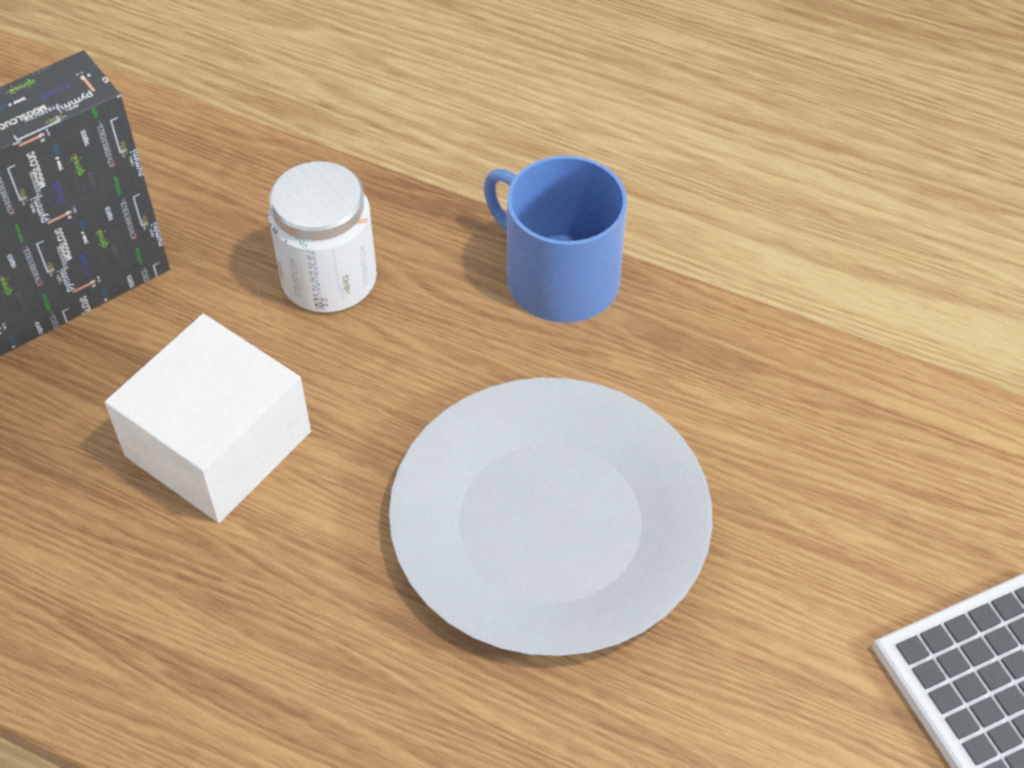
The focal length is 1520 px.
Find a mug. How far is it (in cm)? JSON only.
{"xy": [561, 214], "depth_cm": 121.3}
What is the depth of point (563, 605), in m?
1.036
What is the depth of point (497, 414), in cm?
111.8
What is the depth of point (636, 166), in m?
2.413
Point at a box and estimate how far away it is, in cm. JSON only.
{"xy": [210, 416], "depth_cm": 104.9}
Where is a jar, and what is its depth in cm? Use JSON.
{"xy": [322, 236], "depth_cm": 111.8}
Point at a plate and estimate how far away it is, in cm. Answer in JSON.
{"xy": [550, 516], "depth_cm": 107.9}
